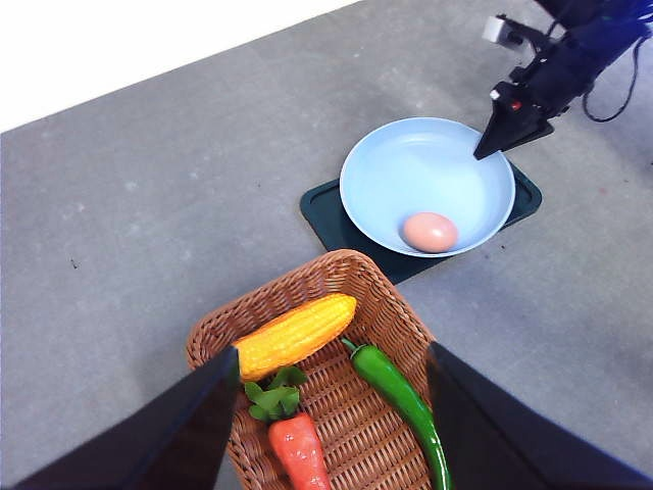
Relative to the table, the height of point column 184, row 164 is 0 millimeters.
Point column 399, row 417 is 16 millimeters above the table.
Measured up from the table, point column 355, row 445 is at 15 millimeters.
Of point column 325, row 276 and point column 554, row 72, point column 325, row 276 is lower.
